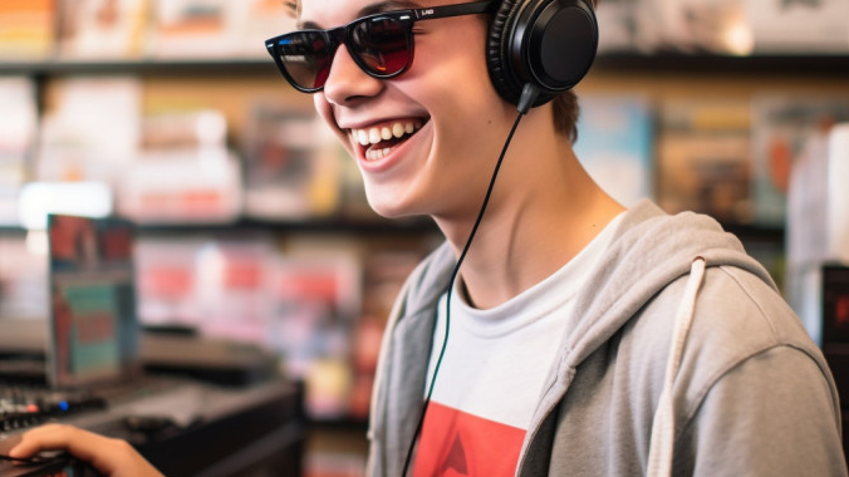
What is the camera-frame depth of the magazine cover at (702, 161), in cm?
224.8
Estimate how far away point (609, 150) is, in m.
2.23
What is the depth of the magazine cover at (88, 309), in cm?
116.4
